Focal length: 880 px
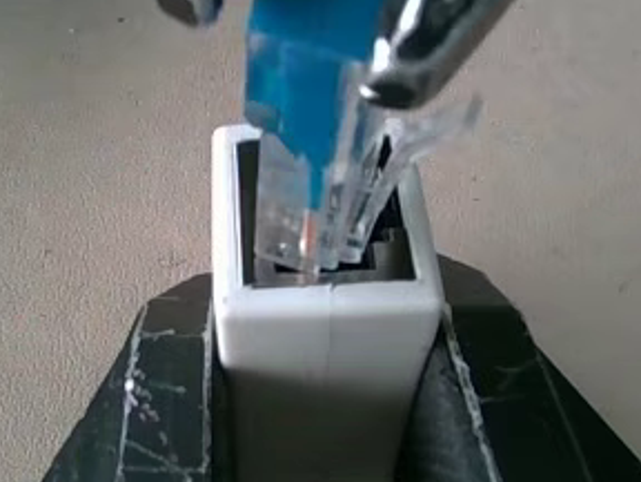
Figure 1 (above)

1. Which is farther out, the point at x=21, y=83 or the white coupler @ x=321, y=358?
The point at x=21, y=83, by depth.
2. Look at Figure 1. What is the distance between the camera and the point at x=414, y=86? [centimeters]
Estimated at 5.4 centimetres.
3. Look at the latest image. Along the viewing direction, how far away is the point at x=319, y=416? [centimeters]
The camera is 7.8 centimetres from the point at x=319, y=416.
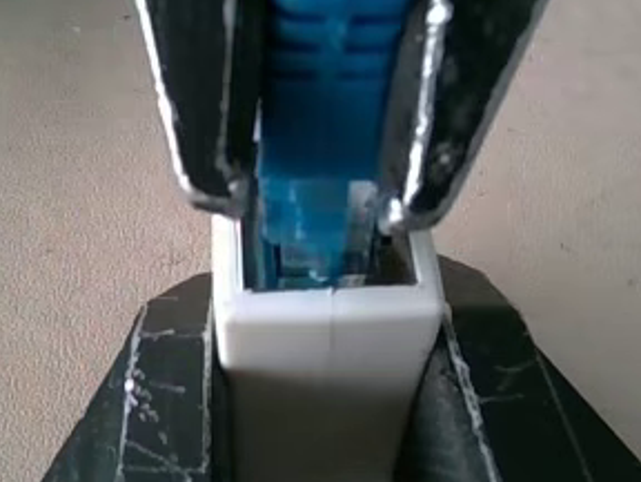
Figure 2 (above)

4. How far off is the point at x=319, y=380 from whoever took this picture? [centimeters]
That's 7.4 centimetres.
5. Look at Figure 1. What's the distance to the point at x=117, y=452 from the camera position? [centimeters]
Approximately 6.3 centimetres.
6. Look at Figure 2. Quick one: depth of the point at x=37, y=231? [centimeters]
It's about 10.6 centimetres away.
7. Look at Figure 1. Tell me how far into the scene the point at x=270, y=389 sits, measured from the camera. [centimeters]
Approximately 7.5 centimetres.
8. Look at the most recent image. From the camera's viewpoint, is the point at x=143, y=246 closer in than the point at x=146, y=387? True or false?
false
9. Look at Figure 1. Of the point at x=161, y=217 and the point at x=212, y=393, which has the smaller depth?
Closer: the point at x=212, y=393
